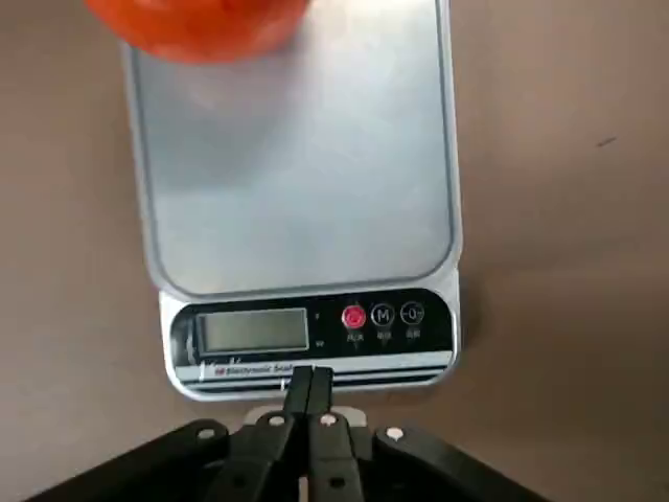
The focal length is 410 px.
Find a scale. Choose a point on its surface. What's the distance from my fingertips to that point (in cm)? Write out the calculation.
Where the fingertips would meet: pixel (314, 388), depth: about 15.6 cm
Scale: pixel (298, 166), depth: about 17.8 cm
Ahead = object depth - fingertip depth = 17.8 - 15.6 = 2.2 cm
Right of the fingertips: about -0.8 cm
Down from the fingertips: about -9.0 cm
Straight-line distance = sqrt(ahead^2 + right^2 + down^2) = sqrt(2.2^2 + (-0.8)^2 + (-9.0)^2) = 9.3 cm
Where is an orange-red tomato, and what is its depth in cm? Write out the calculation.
Pixel: (178, 30)
Edges: (115, 31), (293, 31)
Span in the image = 293 - 115 = 178 px
Real span: about 5.9 cm
Depth = focal length * real span / span in the image = 410 * 5.9 / 178 = 13.6 cm
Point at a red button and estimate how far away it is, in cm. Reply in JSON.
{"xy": [353, 318], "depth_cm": 20.0}
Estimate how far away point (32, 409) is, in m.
0.22
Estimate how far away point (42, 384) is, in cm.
22.2
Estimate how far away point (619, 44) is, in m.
0.21
